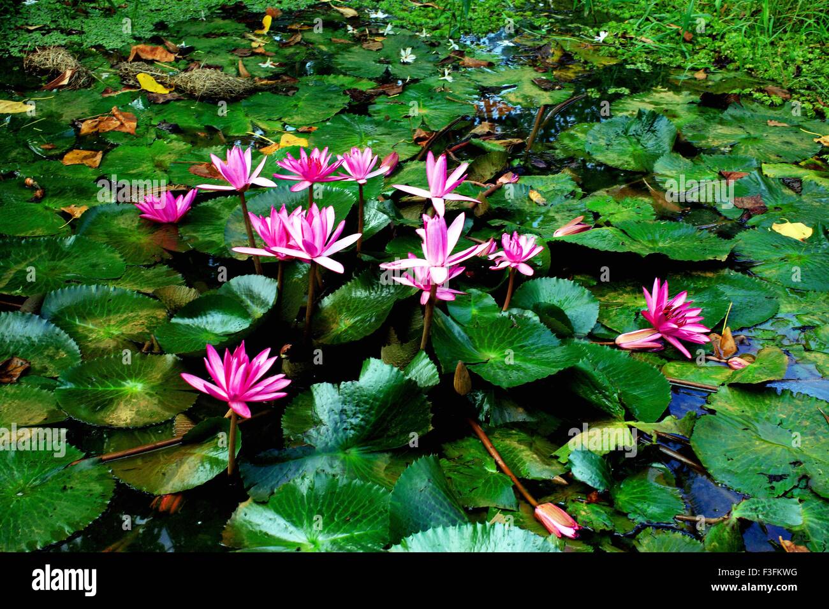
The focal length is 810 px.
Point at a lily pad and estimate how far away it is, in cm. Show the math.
Location: (314, 517)
Edges: (226, 527), (388, 510)
Span in pixels = √((388 − 226)² + (527 − 510)²) = 163 px
Real span ≈ 19.8 cm
Depth = focal length × real span / span in pixels = 810 × 19.8 / 163 = 98.4 cm
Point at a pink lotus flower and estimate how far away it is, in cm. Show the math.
Location: (240, 379)
Edges: (182, 372), (287, 385)
Span in pixels = √((287 − 182)² + (385 − 372)²) = 106 px
Real span ≈ 12.9 cm
Depth = focal length × real span / span in pixels = 810 × 12.9 / 106 = 98.6 cm
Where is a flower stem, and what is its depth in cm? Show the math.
Location: (500, 462)
Edges: (467, 418), (535, 506)
Span in pixels = √((535 − 467)² + (506 − 418)²) = 111 px
Real span ≈ 15.2 cm
Depth = focal length × real span / span in pixels = 810 × 15.2 / 111 = 110.9 cm
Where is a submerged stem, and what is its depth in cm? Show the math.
Location: (249, 232)
Edges: (240, 190), (259, 274)
Span in pixels = √((259 − 240)² + (274 − 190)²) = 86 px
Real span ≈ 13.6 cm
Depth = focal length × real span / span in pixels = 810 × 13.6 / 86 = 128.1 cm
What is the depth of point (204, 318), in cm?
122.2
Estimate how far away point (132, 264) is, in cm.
142.8
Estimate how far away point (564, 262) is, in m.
1.527
